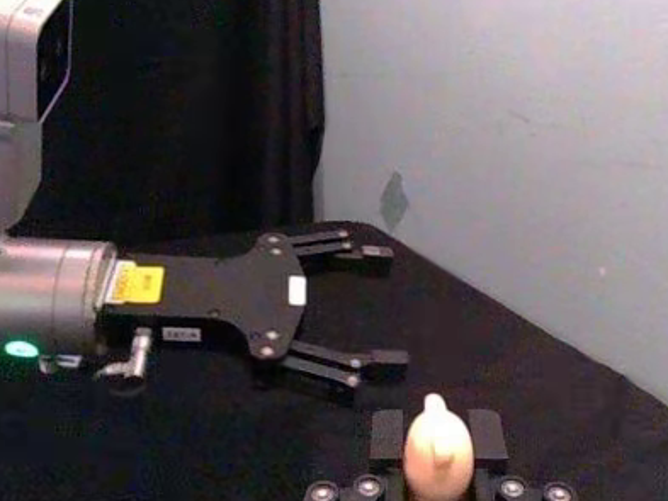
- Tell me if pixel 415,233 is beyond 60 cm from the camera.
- yep
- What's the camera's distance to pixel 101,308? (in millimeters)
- 333 mm
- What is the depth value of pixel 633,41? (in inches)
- 18.2 in
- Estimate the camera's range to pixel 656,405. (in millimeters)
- 475 mm
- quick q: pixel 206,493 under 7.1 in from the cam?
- nope
